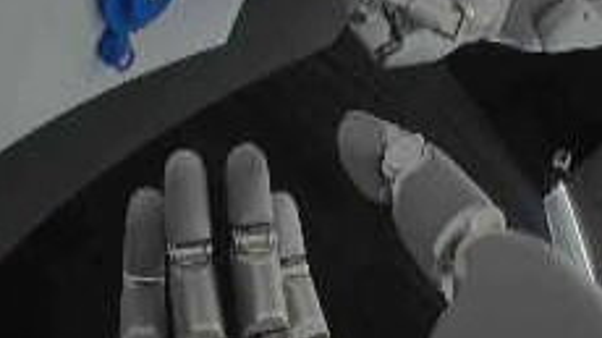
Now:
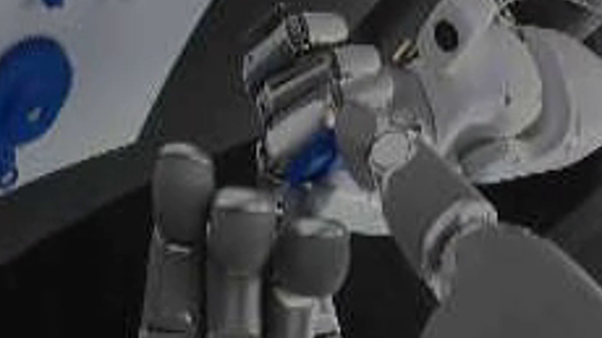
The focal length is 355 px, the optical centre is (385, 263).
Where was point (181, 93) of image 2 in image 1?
out of view
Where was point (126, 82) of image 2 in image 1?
out of view
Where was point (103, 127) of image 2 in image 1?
[202, 21]
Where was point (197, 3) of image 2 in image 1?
out of view
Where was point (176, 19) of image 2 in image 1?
out of view
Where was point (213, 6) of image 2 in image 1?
out of view
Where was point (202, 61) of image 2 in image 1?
out of view
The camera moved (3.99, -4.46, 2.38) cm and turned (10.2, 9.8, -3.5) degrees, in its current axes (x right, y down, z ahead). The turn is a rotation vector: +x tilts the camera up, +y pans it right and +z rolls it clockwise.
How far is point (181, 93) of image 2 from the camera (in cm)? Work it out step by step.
Match in image 1: out of view, so can't triangulate
Depth by eye ≈ 32.1 cm
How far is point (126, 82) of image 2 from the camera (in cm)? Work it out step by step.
Match in image 1: out of view, so can't triangulate
Depth by eye ≈ 22.6 cm
